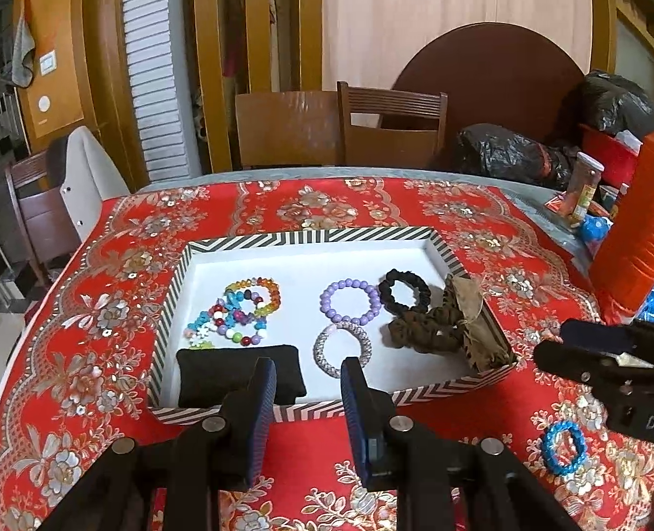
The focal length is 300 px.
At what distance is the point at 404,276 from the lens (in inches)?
14.24

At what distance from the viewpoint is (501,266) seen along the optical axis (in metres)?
0.410

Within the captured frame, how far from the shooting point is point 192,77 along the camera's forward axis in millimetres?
973

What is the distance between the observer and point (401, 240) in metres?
0.412

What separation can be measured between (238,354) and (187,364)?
0.152 ft

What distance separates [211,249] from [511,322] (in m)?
0.392

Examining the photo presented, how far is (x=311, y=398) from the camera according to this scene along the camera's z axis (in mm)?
247

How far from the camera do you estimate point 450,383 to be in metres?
0.224

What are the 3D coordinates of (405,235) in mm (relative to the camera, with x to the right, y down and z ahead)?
(108, -42, 407)

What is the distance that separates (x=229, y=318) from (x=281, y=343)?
0.064 meters

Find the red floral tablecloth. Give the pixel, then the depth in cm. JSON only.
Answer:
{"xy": [77, 352], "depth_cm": 25.9}

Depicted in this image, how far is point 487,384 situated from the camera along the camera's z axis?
10.01 inches

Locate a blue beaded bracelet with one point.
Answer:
(564, 448)

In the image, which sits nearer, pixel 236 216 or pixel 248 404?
pixel 248 404

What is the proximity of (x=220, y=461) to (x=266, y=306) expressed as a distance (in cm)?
26.7

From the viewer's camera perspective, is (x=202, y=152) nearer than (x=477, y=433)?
No

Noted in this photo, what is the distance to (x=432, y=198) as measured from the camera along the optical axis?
0.568 meters

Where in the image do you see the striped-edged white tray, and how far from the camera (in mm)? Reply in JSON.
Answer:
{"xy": [309, 241], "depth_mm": 391}

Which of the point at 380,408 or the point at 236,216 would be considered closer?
the point at 380,408

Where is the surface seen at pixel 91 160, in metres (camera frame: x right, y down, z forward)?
(-0.702, -0.337, 0.673)
